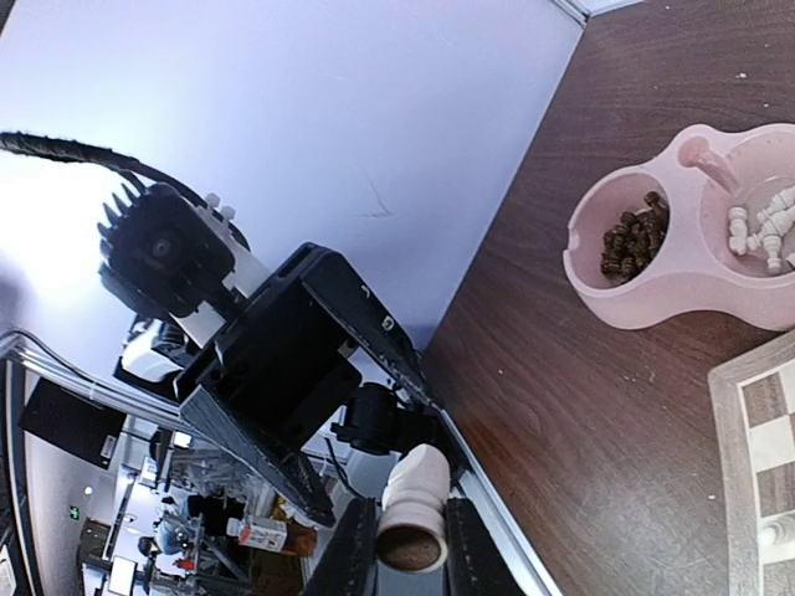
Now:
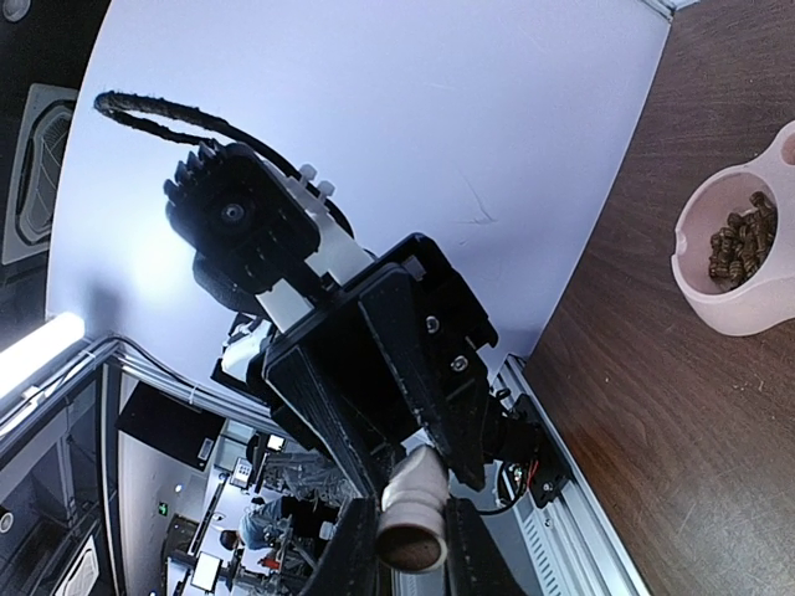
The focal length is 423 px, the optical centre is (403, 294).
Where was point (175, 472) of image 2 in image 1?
[84, 473]
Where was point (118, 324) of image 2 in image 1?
[18, 317]
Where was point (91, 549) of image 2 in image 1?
[5, 559]
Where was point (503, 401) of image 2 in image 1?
[399, 393]
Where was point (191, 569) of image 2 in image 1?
[107, 574]
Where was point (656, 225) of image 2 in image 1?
[551, 221]
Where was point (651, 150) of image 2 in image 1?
[551, 150]
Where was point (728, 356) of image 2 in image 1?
[619, 349]
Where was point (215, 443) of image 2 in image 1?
[118, 440]
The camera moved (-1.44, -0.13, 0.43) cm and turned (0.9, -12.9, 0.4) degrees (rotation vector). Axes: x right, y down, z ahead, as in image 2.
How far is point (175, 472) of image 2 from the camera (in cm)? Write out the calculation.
Match in image 1: (84, 473)
Lens distortion: too large to triangulate
Estimated depth ≈ 349.9 cm
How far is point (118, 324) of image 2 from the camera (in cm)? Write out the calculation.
Match in image 1: (18, 317)
Lens distortion: too large to triangulate
Estimated depth ≈ 69.7 cm
